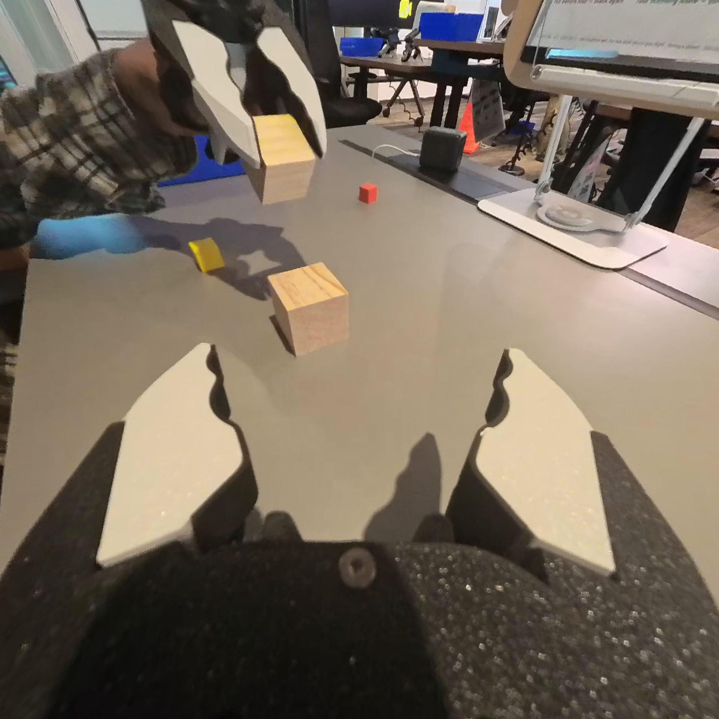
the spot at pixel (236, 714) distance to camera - 1.4 inches
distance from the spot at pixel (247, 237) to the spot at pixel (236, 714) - 17.1 inches
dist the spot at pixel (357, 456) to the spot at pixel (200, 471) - 5.6 inches
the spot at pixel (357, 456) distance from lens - 7.9 inches
